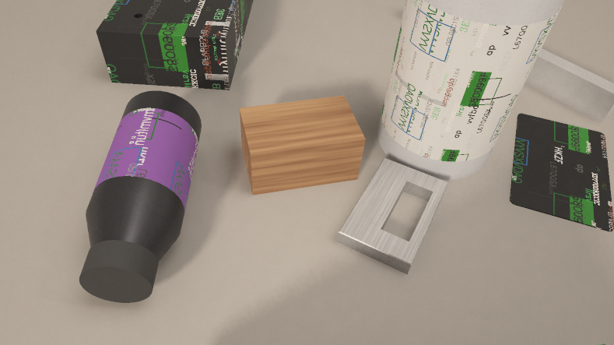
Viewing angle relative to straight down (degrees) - 44 degrees
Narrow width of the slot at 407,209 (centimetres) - 1.5 centimetres
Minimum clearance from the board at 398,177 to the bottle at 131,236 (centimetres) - 7.7 centimetres
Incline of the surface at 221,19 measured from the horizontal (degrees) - 0 degrees
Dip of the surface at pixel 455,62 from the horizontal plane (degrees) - 90 degrees
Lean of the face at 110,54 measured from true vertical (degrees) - 0 degrees
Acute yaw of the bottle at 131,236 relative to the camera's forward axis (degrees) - 4 degrees
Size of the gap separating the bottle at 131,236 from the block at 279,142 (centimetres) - 2.2 centimetres
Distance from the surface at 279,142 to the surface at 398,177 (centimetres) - 7.0 centimetres
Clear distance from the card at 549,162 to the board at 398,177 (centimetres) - 3.6 centimetres
